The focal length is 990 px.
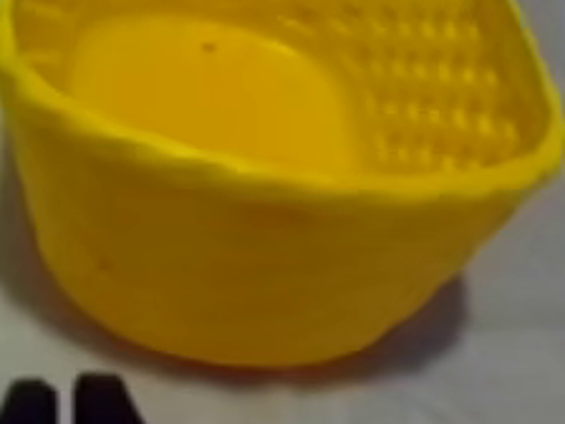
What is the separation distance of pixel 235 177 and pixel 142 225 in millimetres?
34

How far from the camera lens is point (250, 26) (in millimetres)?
455

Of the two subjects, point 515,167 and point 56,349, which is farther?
point 56,349

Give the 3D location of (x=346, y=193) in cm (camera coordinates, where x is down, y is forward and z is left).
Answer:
(-0.5, 25.5, -1.7)

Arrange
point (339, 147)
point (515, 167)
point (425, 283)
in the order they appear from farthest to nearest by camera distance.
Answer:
point (339, 147) > point (425, 283) > point (515, 167)

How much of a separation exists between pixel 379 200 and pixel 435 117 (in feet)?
0.451

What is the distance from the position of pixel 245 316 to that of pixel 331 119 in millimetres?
157

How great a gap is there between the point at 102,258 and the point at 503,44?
6.48 inches

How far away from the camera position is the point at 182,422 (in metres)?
0.311

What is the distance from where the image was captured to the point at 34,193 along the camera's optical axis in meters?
0.286

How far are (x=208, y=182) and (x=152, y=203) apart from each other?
0.019 meters

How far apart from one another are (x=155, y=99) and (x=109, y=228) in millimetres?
144

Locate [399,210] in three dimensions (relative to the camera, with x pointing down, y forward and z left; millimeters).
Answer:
(0, 263, -32)

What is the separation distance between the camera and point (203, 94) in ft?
1.378

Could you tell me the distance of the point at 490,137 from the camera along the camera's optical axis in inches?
13.65

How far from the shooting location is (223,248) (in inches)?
10.63

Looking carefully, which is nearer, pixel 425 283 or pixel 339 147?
pixel 425 283

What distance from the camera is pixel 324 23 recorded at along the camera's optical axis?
45.1cm

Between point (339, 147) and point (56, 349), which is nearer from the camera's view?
point (56, 349)

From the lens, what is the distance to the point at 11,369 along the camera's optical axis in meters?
0.303

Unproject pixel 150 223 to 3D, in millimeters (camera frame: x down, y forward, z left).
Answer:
(3, 265, 36)

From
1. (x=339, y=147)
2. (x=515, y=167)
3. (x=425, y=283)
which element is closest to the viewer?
(x=515, y=167)

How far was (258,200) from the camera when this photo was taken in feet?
0.835
